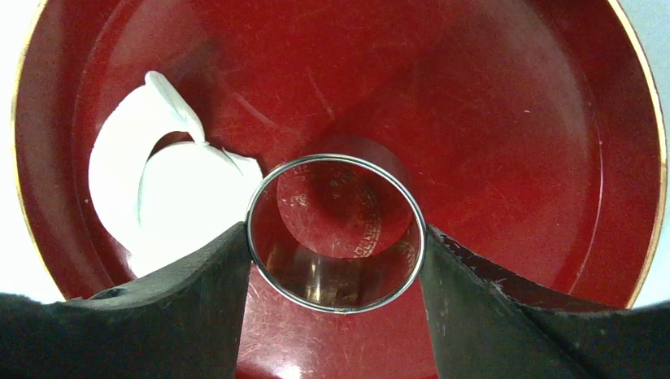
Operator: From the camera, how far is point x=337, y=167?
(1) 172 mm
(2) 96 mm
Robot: (1) 172 mm
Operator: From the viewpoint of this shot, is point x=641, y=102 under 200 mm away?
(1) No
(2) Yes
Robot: (2) Yes
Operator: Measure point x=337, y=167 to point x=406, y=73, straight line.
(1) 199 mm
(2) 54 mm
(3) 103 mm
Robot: (2) 54 mm
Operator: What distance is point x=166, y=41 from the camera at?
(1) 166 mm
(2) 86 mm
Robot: (1) 166 mm
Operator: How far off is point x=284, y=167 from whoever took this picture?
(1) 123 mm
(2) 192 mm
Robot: (1) 123 mm
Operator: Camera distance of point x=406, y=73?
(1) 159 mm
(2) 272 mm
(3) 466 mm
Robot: (1) 159 mm
